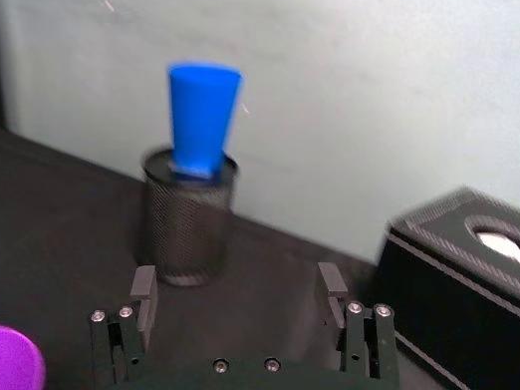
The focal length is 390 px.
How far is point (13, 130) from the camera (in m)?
1.059
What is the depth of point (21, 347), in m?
0.195
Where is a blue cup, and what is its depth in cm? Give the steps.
Position in the image: (204, 88)
Endpoints: (171, 120), (230, 120)
Size in the image = 230 − 171 = 59 px
True size ≈ 4.8 cm
Depth = focal length × true size / size in the image = 390 × 4.8 / 59 = 31.7 cm
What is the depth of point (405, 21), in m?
0.537
